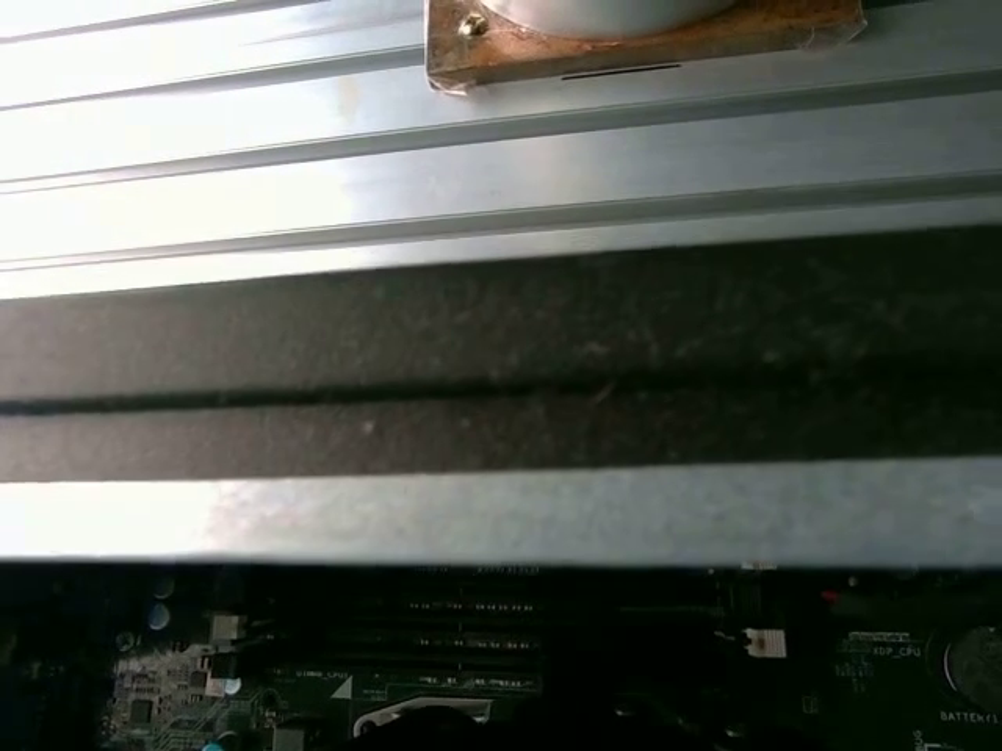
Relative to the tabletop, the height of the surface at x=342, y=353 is 17.4 cm.
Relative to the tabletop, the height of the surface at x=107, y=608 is 2.4 cm.
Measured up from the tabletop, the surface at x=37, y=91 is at 0.0 cm.
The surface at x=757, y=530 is 17.2 cm above the tabletop.
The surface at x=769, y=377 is 17.3 cm above the tabletop.
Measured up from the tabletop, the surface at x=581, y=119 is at 0.0 cm.
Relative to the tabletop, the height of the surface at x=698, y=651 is 2.7 cm.
